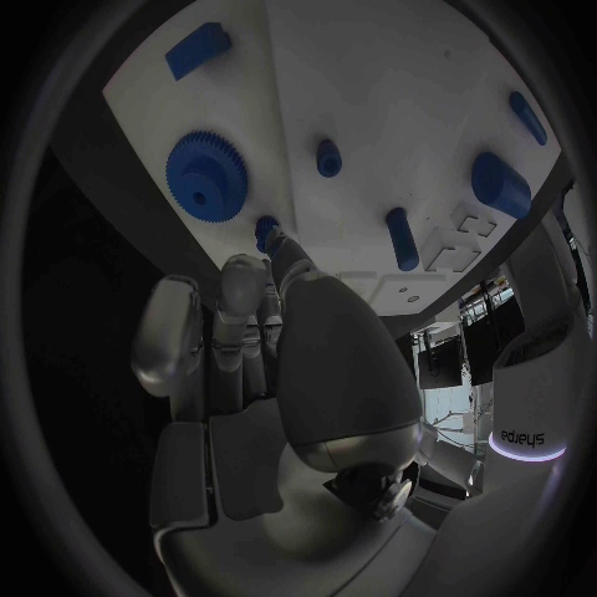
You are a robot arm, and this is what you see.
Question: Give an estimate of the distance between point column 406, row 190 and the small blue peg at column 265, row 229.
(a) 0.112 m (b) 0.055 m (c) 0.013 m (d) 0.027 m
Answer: (a)

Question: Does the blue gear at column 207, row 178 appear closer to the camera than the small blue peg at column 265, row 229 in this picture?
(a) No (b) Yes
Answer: (b)

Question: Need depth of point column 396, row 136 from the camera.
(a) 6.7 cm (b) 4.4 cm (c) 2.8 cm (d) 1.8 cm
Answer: (a)

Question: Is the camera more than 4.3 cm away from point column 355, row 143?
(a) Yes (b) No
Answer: (a)

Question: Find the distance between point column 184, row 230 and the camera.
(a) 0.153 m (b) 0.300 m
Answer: (a)

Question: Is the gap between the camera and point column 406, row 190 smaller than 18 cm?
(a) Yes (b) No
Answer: (a)

